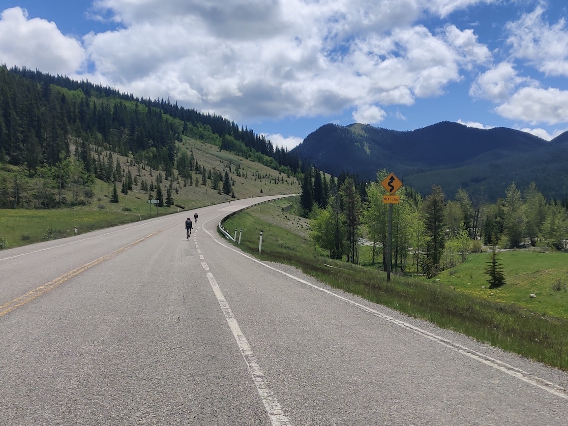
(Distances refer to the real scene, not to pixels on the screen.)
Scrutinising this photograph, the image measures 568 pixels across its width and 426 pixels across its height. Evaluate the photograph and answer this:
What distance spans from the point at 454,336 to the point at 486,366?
2412 millimetres

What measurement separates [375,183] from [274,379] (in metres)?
57.4

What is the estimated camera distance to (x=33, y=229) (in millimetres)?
48886

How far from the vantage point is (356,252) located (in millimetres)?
69606

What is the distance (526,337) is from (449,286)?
113ft

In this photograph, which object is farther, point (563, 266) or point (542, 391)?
point (563, 266)

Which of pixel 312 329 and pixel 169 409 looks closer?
pixel 169 409

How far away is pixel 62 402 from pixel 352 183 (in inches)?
2653

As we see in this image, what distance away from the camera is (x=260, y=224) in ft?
255

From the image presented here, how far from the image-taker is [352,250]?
6720 cm

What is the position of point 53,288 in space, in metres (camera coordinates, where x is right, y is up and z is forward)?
(-6.77, -2.22, 14.49)

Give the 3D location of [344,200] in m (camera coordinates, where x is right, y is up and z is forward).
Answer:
(9.06, 1.83, 69.65)

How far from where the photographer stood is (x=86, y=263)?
2127cm

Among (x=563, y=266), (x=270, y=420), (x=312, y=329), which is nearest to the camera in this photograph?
(x=270, y=420)

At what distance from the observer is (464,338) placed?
32.5 ft

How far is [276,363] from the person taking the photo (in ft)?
24.1

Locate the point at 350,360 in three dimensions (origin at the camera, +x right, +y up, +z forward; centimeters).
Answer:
(109, -236, 765)

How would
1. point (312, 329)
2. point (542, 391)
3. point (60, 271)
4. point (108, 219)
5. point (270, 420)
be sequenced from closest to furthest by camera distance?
point (270, 420)
point (542, 391)
point (312, 329)
point (60, 271)
point (108, 219)

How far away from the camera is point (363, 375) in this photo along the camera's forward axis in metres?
6.82

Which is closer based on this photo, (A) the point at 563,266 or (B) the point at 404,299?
(B) the point at 404,299

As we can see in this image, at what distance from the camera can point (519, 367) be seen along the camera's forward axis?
764cm

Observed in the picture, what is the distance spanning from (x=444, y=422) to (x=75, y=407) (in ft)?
13.5

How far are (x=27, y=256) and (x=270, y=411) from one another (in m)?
23.8
